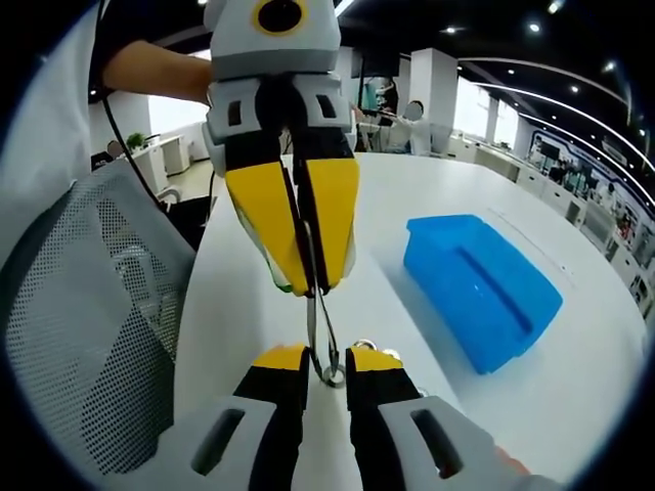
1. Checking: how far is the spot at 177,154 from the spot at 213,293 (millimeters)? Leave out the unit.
4093
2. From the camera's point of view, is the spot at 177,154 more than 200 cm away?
yes
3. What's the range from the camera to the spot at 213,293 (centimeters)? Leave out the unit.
19.0
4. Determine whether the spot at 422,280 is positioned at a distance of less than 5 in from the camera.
no
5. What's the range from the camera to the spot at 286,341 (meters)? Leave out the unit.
0.157
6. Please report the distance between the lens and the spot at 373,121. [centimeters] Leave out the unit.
194.0
